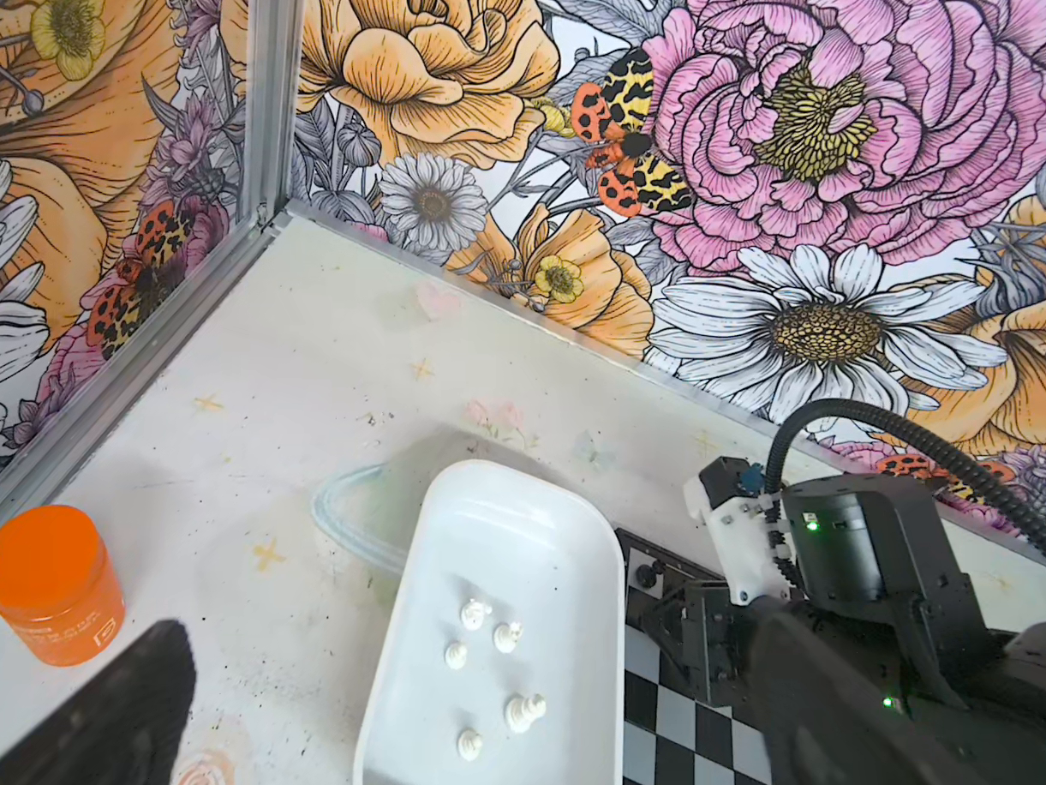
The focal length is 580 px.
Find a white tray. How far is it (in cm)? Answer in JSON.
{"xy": [517, 546], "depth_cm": 50.0}
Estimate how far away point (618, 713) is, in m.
0.379
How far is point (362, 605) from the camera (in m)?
0.436
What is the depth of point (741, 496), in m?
0.410
